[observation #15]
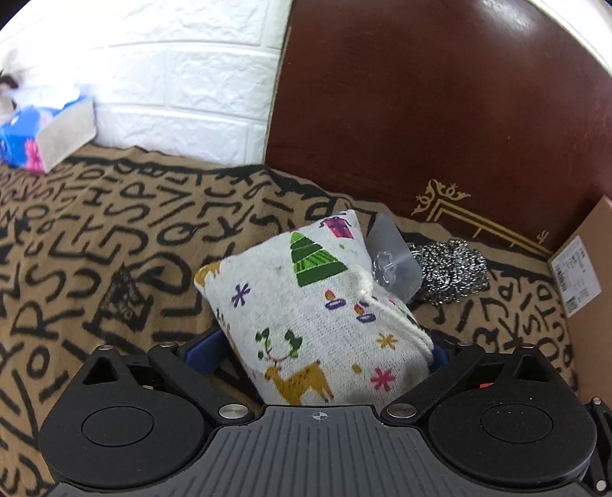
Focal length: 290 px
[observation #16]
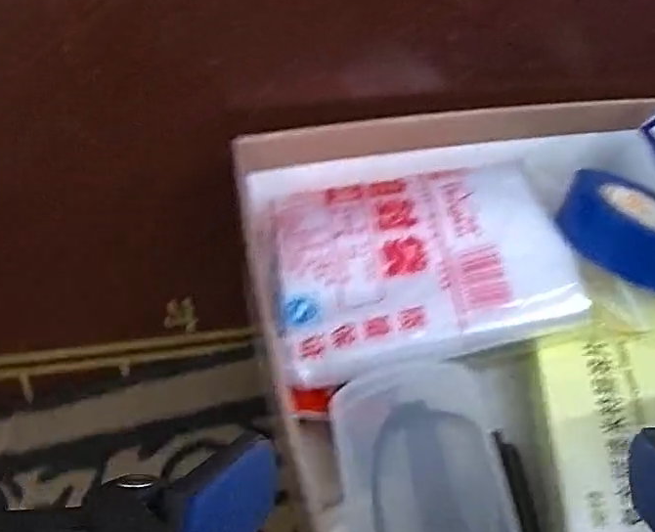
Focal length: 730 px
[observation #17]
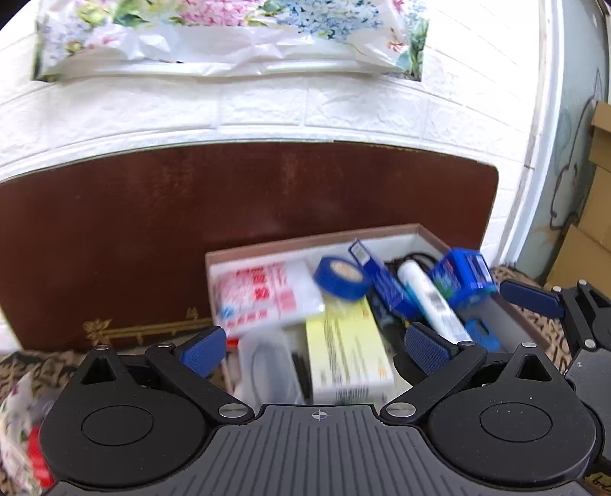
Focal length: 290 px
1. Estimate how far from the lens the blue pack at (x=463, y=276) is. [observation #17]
The depth is 27.0 centimetres.
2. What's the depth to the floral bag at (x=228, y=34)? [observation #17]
Roughly 19.7 centimetres.
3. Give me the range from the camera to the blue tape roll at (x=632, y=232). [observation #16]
22.2 centimetres or so.
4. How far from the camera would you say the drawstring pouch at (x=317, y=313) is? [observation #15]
11.1 centimetres from the camera.
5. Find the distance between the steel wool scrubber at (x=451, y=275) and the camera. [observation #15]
Looks like 17.3 centimetres.
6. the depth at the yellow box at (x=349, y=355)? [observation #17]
I'd estimate 22.7 centimetres.
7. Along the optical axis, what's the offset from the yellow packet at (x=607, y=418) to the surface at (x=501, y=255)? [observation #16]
The surface at (x=501, y=255) is farther by 3.1 centimetres.
